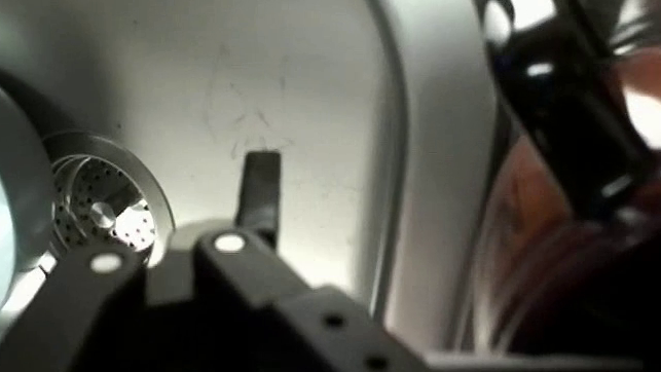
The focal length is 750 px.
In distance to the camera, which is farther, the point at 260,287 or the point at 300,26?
the point at 300,26

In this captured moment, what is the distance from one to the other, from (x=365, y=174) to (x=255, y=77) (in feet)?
0.255

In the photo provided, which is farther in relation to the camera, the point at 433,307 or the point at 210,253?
the point at 433,307

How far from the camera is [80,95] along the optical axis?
433mm

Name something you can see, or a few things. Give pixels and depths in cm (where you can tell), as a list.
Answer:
- drain strainer (101, 209): 45.8 cm
- black handle (563, 102)

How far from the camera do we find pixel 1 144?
404 millimetres

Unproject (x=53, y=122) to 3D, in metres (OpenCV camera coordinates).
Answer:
(-0.167, -0.038, 0.446)

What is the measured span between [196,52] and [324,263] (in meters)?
0.137

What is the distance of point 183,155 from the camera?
428 millimetres

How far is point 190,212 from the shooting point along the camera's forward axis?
44.0 centimetres

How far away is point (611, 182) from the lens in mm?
142

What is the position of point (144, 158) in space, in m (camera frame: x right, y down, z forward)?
(-0.109, -0.016, 0.436)

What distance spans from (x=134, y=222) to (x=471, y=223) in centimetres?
28.2

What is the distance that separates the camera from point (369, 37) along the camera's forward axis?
0.371 meters

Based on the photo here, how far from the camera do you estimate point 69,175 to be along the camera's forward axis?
0.455 metres

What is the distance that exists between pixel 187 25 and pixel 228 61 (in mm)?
30

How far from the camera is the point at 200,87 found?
409 millimetres

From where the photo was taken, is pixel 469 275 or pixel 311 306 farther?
pixel 469 275
